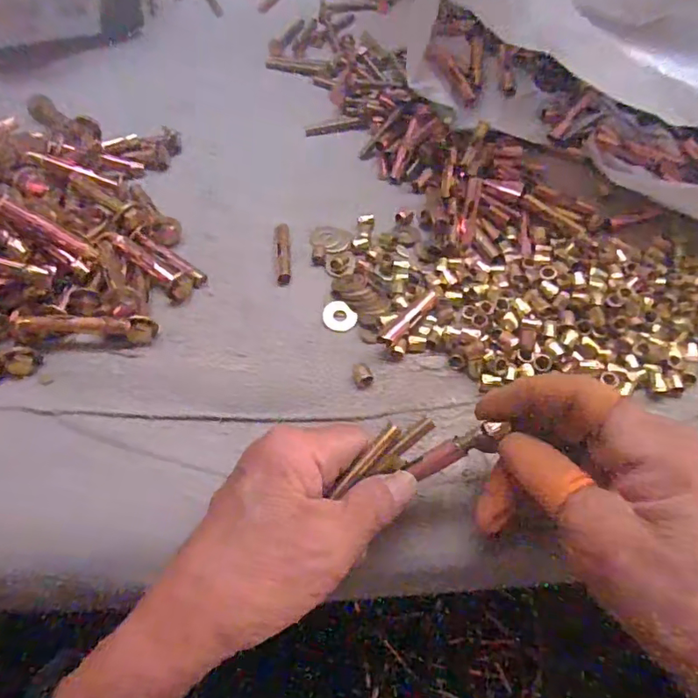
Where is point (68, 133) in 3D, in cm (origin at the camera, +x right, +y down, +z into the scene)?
(-20.5, -15.8, 37.5)

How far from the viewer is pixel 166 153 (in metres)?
0.390

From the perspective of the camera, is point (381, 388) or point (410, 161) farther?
point (410, 161)

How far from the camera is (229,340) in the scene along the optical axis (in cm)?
30.7

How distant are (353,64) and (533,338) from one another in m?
0.308

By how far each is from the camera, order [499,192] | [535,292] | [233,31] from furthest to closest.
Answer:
[233,31] → [499,192] → [535,292]

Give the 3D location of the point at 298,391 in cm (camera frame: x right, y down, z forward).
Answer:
(-2.8, 2.4, 28.7)

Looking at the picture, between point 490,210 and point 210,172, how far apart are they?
0.699ft

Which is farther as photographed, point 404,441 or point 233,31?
point 233,31

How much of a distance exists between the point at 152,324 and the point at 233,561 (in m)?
0.167

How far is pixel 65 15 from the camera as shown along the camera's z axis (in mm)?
452

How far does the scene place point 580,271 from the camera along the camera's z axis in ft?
1.030

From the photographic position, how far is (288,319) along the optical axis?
31.8 cm

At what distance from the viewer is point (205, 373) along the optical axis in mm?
293

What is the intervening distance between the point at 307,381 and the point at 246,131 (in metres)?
0.242

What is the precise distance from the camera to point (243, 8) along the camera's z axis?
1.720 ft

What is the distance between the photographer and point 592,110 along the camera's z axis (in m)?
0.384

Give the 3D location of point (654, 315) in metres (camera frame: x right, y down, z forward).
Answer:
(0.178, -0.020, 0.299)

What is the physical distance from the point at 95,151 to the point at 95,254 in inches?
3.99

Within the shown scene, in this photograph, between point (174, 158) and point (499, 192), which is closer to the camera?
point (499, 192)

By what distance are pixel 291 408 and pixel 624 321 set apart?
198 mm

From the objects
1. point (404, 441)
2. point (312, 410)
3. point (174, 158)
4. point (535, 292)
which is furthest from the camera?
point (174, 158)

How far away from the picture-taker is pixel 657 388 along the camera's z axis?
284 millimetres
